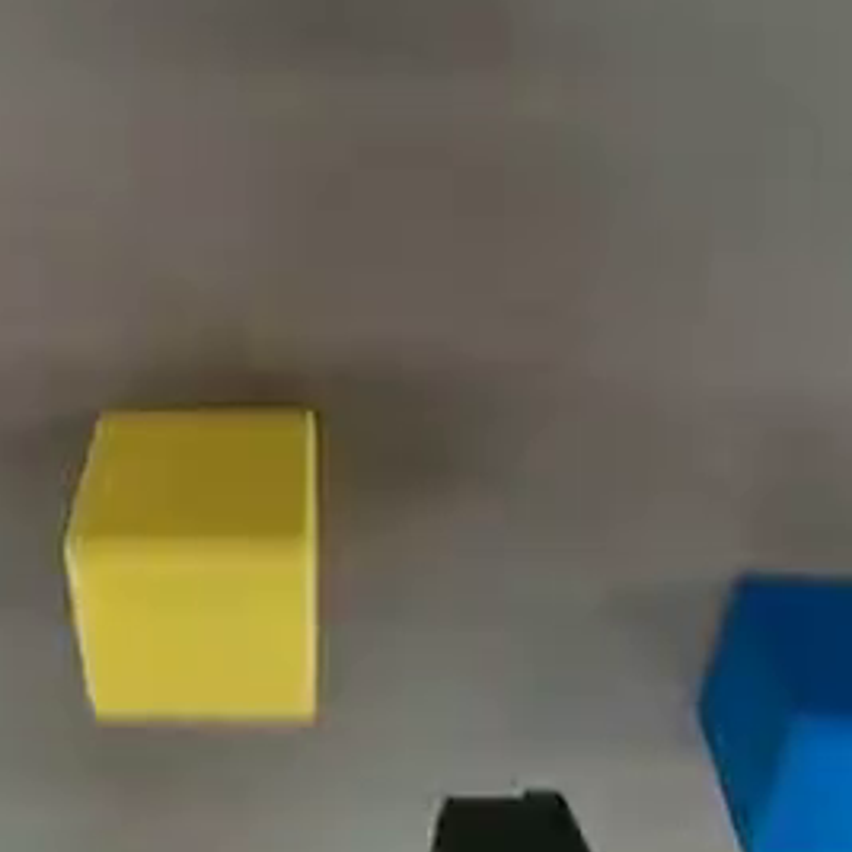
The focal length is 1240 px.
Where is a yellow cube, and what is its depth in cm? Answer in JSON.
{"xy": [193, 566], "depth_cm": 24.2}
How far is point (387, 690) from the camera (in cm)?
32.8
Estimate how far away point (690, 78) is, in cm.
23.6
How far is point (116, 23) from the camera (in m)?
0.23
